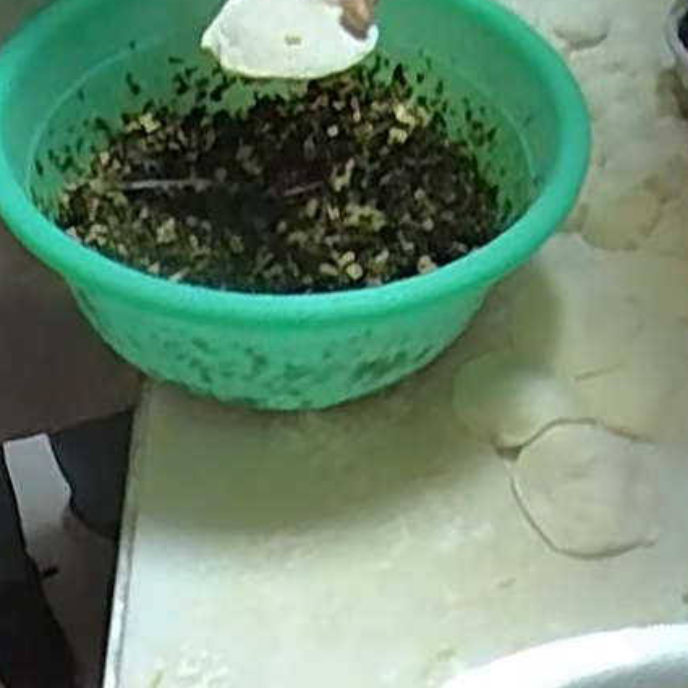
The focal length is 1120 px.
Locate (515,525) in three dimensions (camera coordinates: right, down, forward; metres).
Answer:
(0.100, 0.106, 0.668)

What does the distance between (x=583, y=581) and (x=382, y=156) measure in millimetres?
339

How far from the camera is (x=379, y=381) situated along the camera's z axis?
69.2 cm

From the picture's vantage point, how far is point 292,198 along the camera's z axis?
0.828 metres

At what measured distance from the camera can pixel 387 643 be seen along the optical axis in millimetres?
617

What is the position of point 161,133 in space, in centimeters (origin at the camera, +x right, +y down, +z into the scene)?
(-13.6, -15.7, 82.6)

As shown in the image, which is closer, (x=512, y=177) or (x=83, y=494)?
(x=512, y=177)

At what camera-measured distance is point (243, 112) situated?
859 millimetres

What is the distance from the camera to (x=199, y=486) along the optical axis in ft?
2.258

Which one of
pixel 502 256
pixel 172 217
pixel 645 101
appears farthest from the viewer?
pixel 645 101

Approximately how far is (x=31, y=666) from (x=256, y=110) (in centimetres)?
85.0

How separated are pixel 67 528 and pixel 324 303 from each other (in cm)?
99.3

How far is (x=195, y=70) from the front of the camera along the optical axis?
0.827 m

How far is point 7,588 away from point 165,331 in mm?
890

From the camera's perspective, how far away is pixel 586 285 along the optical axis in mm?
780

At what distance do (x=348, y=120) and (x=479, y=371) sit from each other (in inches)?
8.84

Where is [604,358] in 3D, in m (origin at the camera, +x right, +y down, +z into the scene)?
(0.170, 0.009, 0.743)

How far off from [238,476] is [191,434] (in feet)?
0.156

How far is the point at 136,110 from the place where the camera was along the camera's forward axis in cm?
81.3

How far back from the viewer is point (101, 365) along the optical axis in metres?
1.015

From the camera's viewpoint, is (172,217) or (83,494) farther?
(83,494)

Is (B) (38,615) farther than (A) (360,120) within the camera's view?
Yes

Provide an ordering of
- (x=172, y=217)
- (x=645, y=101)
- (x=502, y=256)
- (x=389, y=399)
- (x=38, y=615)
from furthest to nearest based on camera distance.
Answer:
(x=38, y=615)
(x=645, y=101)
(x=172, y=217)
(x=389, y=399)
(x=502, y=256)
